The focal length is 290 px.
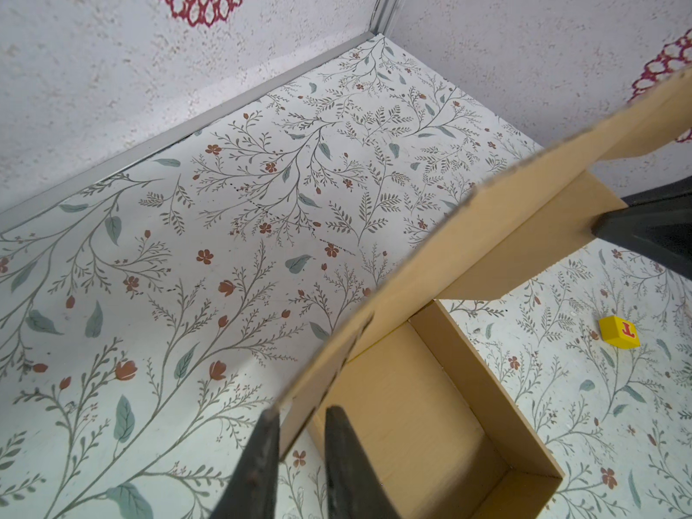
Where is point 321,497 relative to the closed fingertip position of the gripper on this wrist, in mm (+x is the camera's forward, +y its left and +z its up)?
(131, 7, -123)

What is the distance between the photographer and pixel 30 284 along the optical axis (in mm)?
216

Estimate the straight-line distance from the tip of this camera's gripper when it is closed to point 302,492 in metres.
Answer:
0.177

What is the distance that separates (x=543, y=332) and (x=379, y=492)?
39.0 centimetres

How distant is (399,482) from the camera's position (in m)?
0.248

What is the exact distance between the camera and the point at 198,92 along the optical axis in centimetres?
37.0

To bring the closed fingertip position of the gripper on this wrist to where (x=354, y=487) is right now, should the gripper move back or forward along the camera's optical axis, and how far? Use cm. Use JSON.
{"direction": "back", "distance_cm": 3.3}

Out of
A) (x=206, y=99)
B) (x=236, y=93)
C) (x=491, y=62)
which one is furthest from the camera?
(x=491, y=62)

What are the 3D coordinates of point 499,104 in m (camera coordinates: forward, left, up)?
(0.661, -0.317, 0.308)

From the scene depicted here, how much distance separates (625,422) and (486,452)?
0.192 m

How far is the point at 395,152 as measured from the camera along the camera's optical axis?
1.476 ft

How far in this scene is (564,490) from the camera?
301mm

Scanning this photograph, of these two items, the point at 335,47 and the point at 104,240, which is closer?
the point at 104,240

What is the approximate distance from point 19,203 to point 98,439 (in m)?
0.241

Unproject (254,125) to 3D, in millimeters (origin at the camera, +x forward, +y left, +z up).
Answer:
(380, 127, 171)

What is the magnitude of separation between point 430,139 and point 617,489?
445 mm

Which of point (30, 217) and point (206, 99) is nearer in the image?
point (30, 217)

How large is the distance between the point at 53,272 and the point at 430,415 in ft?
1.192

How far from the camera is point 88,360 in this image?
0.689 feet

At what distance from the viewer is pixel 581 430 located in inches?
13.31

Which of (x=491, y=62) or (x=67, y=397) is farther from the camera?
(x=491, y=62)

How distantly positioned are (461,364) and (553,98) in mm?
578

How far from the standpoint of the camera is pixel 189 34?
315mm

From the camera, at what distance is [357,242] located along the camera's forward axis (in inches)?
13.76

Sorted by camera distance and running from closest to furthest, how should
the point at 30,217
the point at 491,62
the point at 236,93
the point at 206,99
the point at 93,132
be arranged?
the point at 30,217, the point at 93,132, the point at 206,99, the point at 236,93, the point at 491,62

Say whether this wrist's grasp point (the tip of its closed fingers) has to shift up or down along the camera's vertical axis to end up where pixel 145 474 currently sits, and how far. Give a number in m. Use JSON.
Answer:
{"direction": "down", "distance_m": 0.098}

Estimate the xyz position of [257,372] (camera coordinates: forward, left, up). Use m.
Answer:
(0.251, 0.080, -0.094)
